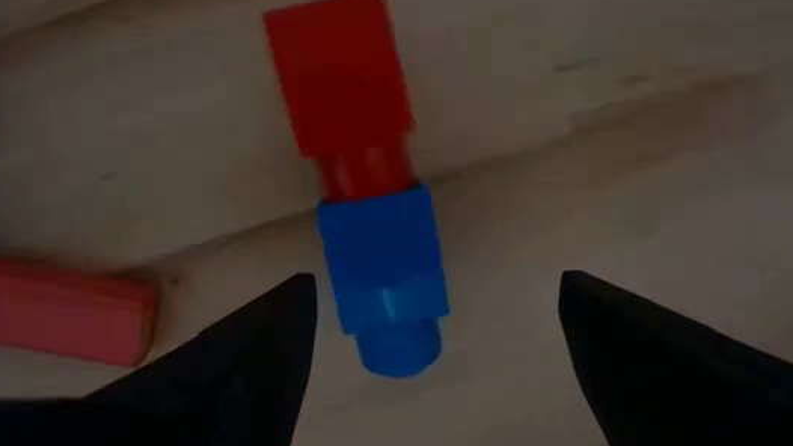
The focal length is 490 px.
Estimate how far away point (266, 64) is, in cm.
15.3
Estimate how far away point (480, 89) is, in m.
0.160
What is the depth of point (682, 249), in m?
0.178
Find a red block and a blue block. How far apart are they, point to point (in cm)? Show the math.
Red block: at (0, 302), depth: about 14.4 cm
Blue block: at (380, 232), depth: about 13.4 cm
Gap across the image: about 11.6 cm
Depth gap = 14.4 - 13.4 = 1.0 cm
Distance = sqrt(gap across the image^2 + depth gap^2) = sqrt(11.6^2 + 1.0^2) = 11.6 cm
